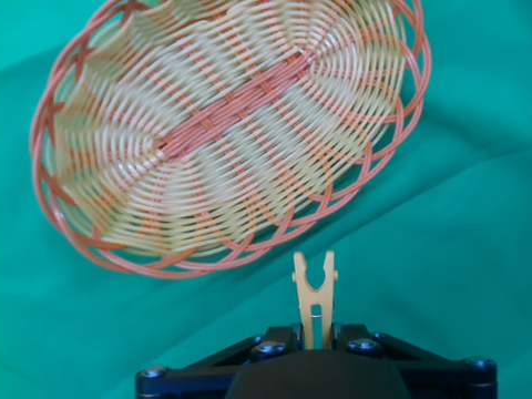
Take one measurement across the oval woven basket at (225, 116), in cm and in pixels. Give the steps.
Real span ≈ 18.6 cm
Edge pixels: (30, 139), (403, 139)
Apparent span = 403 - 30 = 373 px
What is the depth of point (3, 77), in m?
0.24
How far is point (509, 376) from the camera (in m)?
0.42
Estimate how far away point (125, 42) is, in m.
0.24
